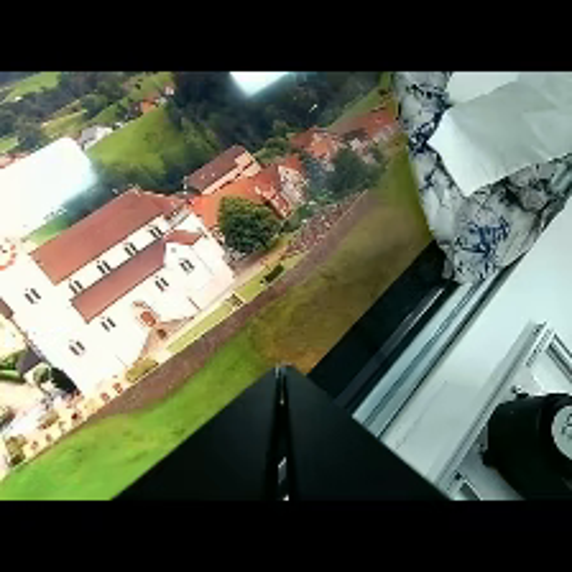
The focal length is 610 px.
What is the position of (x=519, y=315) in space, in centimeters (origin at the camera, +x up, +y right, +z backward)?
(-2.4, 32.2, -78.3)

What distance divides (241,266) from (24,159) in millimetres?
227

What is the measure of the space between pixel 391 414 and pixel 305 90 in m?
0.391

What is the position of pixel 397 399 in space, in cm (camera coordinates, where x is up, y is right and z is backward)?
(-11.2, 14.0, -66.2)

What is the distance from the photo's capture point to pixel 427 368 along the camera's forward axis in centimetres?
69.3

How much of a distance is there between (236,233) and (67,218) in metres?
0.167

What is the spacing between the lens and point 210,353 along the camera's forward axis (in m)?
0.583

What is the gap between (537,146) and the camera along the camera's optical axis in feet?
2.321

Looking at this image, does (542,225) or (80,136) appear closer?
(80,136)

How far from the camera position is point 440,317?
2.376 feet

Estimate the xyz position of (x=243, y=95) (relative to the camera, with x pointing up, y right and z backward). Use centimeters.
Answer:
(22.6, -2.6, -69.1)

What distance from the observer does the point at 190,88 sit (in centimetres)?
66.3

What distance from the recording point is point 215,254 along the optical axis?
616mm

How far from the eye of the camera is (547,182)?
76.1 cm

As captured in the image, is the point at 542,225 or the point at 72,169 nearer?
the point at 72,169

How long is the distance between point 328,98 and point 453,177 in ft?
0.587

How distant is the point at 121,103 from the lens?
62.0 cm

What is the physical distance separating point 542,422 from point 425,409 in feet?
0.406

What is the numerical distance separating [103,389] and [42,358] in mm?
57

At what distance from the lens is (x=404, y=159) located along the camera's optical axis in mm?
774
